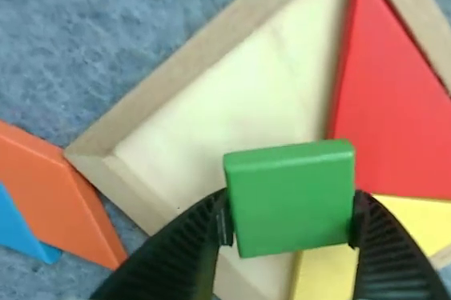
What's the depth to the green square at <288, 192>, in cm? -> about 10.0 centimetres
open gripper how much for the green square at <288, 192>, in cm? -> about 4.1 centimetres
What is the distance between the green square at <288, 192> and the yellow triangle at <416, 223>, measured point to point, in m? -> about 0.055 metres
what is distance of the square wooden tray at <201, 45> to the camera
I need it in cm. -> about 10.6 centimetres
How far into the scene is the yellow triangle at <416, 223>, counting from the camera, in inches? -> about 4.9 inches
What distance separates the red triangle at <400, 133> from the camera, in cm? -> about 11.3 centimetres
